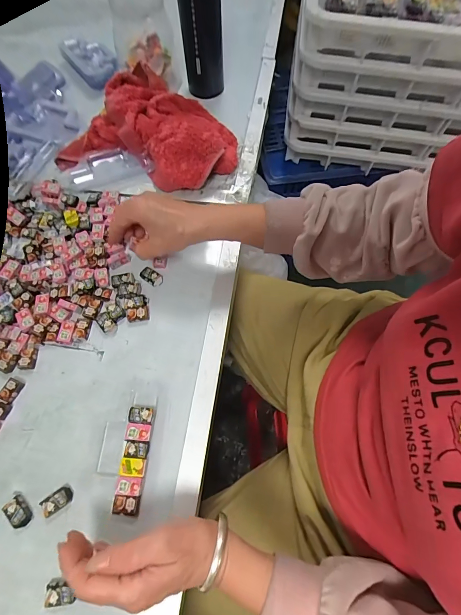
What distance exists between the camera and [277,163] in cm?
82.5

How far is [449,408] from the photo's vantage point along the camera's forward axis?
0.209 metres

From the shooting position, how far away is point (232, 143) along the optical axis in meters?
0.497

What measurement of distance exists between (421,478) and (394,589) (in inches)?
6.02

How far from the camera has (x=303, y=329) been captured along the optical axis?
47.1cm

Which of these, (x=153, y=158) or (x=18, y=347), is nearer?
(x=18, y=347)

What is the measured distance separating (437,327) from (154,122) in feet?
1.558

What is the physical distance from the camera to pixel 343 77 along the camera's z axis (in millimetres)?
608

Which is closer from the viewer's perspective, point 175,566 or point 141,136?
point 175,566

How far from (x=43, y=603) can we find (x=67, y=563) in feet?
0.309

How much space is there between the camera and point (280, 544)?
14.89 inches

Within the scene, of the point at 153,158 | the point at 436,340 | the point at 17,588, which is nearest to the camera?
the point at 436,340

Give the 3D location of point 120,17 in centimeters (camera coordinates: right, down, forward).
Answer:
(-16.6, -43.8, 49.3)

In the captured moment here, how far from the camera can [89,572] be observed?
248 mm

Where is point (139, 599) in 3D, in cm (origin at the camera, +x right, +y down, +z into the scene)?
(-6.7, 21.5, 24.1)

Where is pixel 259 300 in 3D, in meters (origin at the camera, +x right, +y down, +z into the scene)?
(0.046, -0.011, 0.514)

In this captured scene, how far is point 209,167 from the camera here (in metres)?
0.464

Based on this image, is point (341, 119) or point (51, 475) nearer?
point (51, 475)

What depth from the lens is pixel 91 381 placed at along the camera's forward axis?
0.382 m

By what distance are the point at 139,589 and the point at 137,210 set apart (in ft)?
1.115

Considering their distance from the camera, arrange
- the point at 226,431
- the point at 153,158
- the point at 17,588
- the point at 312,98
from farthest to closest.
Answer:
1. the point at 226,431
2. the point at 312,98
3. the point at 153,158
4. the point at 17,588

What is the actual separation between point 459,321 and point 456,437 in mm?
72

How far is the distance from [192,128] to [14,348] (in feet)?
1.220
